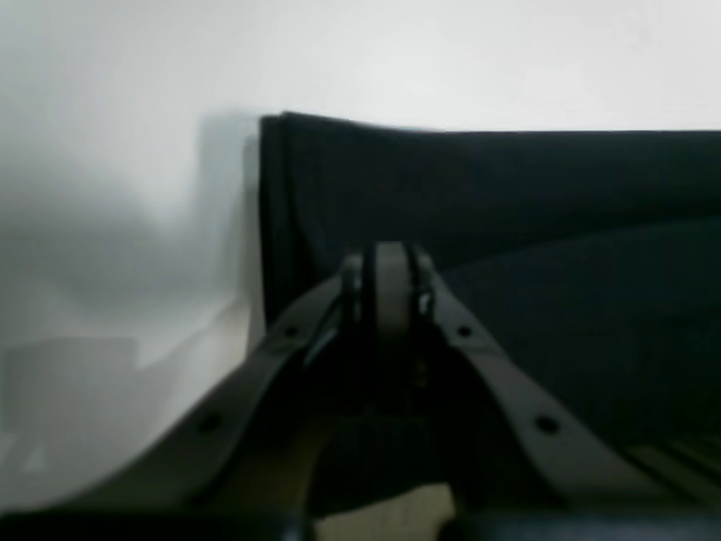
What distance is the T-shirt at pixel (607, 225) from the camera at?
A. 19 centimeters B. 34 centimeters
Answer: A. 19 centimeters
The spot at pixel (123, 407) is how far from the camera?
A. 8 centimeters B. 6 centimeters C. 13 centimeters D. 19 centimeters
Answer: D. 19 centimeters
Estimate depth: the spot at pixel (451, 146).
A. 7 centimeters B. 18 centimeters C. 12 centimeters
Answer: B. 18 centimeters
